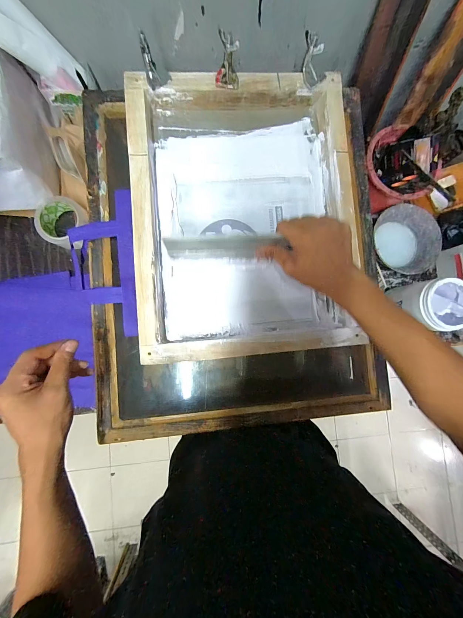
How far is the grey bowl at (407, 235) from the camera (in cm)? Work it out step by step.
Edges: (407, 203), (407, 275)
True span ≈ 17.1 cm
Span in the image = 275 − 203 = 72 px
Focal length ≈ 240 px
Depth = focal length × true span ÷ span in the image = 240 × 17.1 ÷ 72 = 57.0 cm
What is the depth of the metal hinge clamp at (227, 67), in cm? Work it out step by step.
Edges: (227, 32), (226, 88)
True span ≈ 8.6 cm
Span in the image = √((227 − 226)² + (88 − 32)²) = 56 px
Depth = focal length × true span ÷ span in the image = 240 × 8.6 ÷ 56 = 36.9 cm
